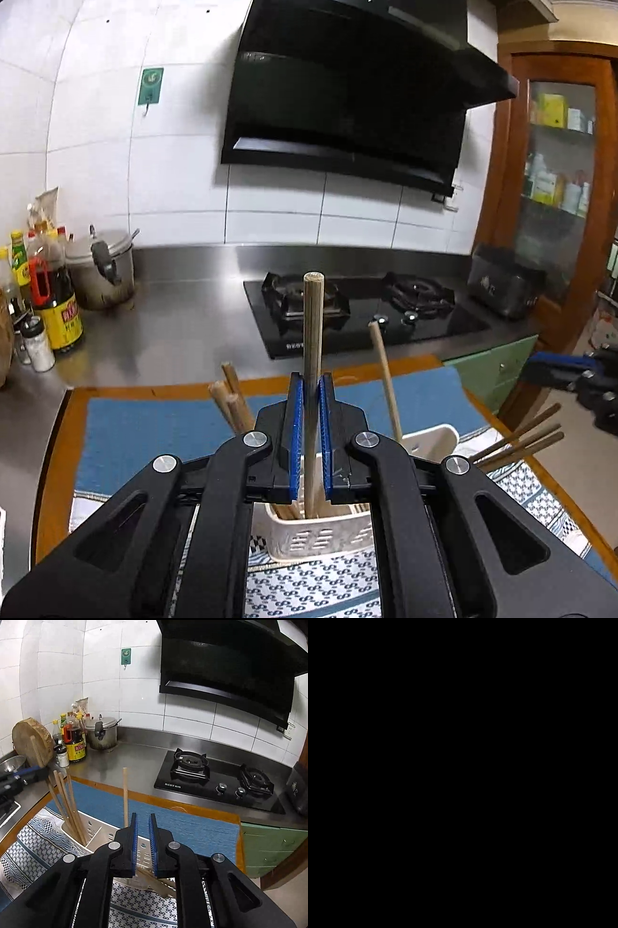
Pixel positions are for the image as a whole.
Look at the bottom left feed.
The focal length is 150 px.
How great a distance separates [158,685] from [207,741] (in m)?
0.482

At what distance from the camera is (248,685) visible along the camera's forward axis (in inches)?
23.60

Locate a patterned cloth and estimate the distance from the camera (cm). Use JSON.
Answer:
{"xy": [30, 847], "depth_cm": 27.5}

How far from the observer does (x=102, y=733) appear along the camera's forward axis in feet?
2.513

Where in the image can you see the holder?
[94, 833]

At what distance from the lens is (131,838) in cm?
8.3

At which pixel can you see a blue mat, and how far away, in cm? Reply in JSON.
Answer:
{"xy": [189, 826], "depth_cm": 41.6}

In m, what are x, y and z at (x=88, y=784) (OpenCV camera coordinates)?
(-0.283, 0.045, 0.590)

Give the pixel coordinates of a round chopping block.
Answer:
(33, 743)

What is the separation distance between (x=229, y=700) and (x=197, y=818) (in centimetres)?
70.3

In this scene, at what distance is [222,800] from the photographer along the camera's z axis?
59.0 centimetres

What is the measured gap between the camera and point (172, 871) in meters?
0.061

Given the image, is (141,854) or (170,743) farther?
(170,743)

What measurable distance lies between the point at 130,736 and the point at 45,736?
1.929 ft

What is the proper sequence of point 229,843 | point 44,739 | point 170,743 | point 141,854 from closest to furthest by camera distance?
point 141,854, point 229,843, point 44,739, point 170,743

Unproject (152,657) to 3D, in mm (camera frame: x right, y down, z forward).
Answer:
(11, -746, 712)

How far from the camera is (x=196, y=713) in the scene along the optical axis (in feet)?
2.794

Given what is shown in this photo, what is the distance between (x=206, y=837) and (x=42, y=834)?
51.0 cm

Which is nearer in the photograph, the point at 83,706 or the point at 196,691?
the point at 196,691

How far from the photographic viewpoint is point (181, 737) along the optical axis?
938mm

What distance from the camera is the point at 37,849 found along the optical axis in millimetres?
276

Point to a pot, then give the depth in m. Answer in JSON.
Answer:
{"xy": [101, 734], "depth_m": 0.756}

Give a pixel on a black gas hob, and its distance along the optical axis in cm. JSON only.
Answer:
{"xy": [217, 778], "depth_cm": 73.7}
